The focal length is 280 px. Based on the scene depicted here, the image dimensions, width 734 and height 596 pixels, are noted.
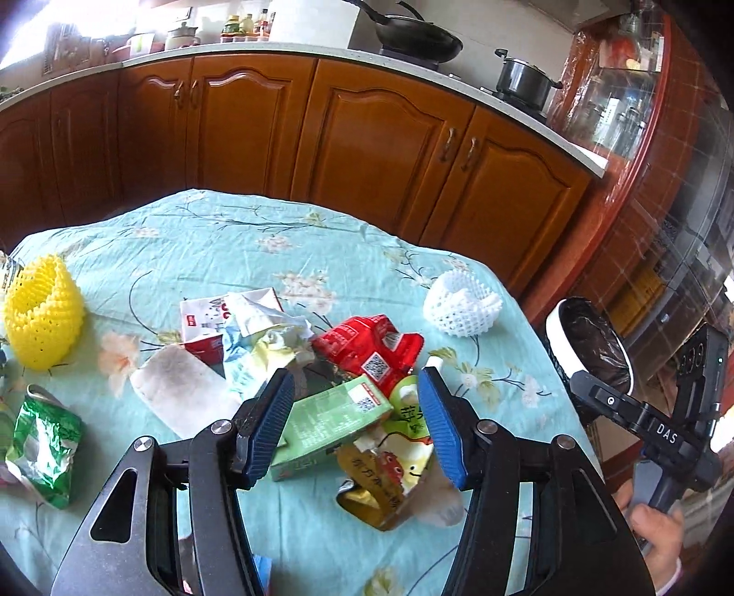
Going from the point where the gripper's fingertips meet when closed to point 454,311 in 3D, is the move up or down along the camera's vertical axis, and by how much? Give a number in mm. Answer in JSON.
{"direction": "up", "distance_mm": 25}

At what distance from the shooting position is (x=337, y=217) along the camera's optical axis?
543mm

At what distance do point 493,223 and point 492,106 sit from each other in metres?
0.379

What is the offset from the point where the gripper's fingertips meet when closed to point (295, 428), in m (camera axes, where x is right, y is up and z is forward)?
(-0.032, -0.037, 0.015)

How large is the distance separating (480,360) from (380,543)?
20.9 centimetres

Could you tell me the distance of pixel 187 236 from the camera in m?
0.306

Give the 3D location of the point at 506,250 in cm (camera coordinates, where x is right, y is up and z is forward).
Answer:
(52.2, 17.4, 85.4)

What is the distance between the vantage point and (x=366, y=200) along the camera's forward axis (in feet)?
2.778

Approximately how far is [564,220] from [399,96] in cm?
65.2

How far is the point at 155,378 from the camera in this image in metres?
0.149

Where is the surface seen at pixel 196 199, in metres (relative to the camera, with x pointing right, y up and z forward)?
(-0.316, 0.206, 0.483)

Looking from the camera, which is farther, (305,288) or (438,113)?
(438,113)

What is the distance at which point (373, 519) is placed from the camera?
133 mm

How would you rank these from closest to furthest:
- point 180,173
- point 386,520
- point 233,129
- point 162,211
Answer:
point 386,520 < point 162,211 < point 233,129 < point 180,173

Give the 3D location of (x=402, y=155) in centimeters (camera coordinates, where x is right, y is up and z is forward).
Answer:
(14.0, 42.0, 73.1)

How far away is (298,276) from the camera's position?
305mm

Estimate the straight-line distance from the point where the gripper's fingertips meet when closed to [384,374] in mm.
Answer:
77

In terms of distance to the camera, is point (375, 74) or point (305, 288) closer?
point (305, 288)

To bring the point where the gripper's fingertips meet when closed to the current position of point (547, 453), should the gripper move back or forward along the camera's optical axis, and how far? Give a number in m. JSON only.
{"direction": "back", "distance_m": 0.068}

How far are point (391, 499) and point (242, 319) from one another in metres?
0.136

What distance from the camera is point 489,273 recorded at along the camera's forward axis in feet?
1.358

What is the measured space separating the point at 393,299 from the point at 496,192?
2.164 ft

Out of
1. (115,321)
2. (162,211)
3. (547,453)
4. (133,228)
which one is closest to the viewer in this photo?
(547,453)

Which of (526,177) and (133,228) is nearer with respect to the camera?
(133,228)

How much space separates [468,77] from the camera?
2.924ft

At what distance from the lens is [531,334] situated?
1.084ft

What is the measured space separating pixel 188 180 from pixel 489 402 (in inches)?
45.06
